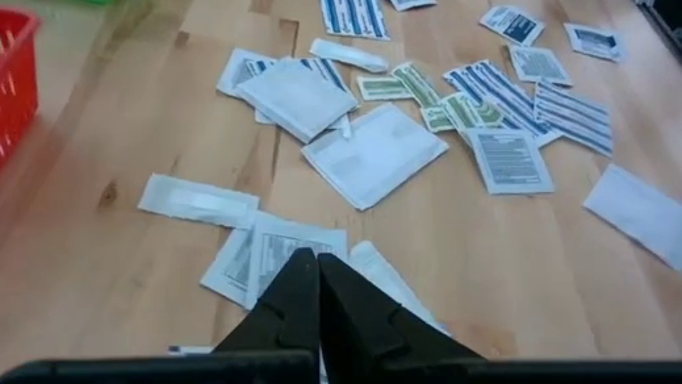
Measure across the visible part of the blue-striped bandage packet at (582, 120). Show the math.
Real span ~ 6.0 cm
Edges: (535, 98), (611, 134)
Span in the image = sqrt((611 - 535)**2 + (134 - 98)**2) = 84 px
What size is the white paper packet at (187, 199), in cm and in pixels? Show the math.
Real span ~ 5.9 cm
Edges: (145, 191), (254, 214)
Span in the image = sqrt((254 - 145)**2 + (214 - 191)**2) = 111 px
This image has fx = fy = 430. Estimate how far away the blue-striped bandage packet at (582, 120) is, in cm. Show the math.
Depth = focal length * real span / span in the image = 430 * 6.0 / 84 = 30.7 cm
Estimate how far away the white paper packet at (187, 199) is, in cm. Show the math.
Depth = focal length * real span / span in the image = 430 * 5.9 / 111 = 22.9 cm
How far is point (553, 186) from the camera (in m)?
0.274
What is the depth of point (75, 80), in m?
0.268
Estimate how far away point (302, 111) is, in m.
0.279
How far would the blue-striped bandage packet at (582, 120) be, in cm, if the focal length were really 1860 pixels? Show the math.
Depth = focal length * real span / span in the image = 1860 * 6.0 / 84 = 132.9 cm
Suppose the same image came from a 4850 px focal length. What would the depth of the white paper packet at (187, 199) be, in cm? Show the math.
Depth = focal length * real span / span in the image = 4850 * 5.9 / 111 = 257.8 cm
